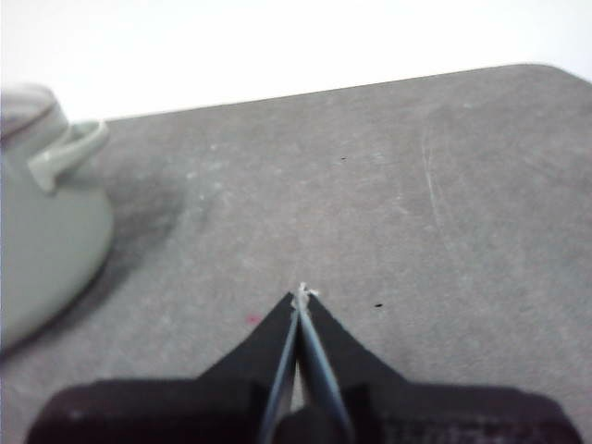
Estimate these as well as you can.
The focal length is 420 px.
* **forward fingertip travel left to the pot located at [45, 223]:** 0.16 m.
* **fingertip-to-pot lateral offset:** Left: 0.18 m.
